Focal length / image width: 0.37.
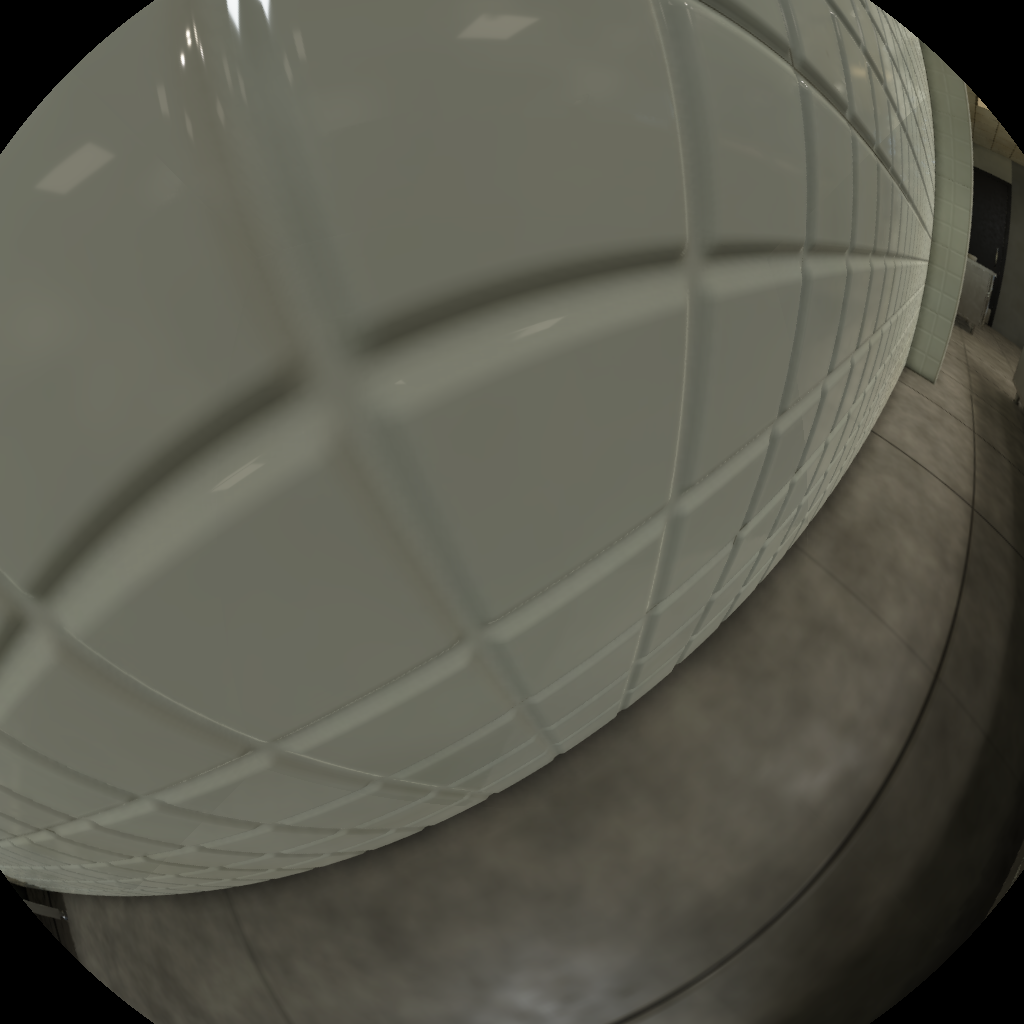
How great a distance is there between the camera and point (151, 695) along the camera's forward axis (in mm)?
66

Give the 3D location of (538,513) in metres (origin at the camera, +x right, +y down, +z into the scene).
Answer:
(0.007, 0.000, 0.104)

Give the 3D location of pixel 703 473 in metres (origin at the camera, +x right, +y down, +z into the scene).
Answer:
(0.083, -0.017, 0.149)

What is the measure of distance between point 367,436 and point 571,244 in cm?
5.7

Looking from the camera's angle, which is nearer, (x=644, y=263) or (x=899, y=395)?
(x=644, y=263)

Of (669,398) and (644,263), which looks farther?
(669,398)

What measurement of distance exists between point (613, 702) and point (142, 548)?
397mm

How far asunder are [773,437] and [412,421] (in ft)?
0.717

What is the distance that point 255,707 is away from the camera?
87mm

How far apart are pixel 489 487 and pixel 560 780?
474 mm

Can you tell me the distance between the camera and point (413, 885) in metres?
0.308

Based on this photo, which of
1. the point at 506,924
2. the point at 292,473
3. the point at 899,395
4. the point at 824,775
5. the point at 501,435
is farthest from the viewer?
the point at 899,395

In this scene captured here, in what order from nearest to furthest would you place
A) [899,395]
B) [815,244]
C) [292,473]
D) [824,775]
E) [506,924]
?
[292,473] → [815,244] → [506,924] → [824,775] → [899,395]

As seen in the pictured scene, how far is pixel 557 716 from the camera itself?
25.7 cm

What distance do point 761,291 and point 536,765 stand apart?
468 millimetres

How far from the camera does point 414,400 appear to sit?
6.7 cm

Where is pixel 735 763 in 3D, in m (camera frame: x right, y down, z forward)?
(0.294, 0.330, 0.355)

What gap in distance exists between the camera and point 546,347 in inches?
2.94

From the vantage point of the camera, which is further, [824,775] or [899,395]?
[899,395]

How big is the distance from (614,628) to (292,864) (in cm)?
47.4

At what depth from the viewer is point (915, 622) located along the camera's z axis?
1.220 ft

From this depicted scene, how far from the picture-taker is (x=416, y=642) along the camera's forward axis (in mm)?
109

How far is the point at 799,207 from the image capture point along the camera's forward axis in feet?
0.278
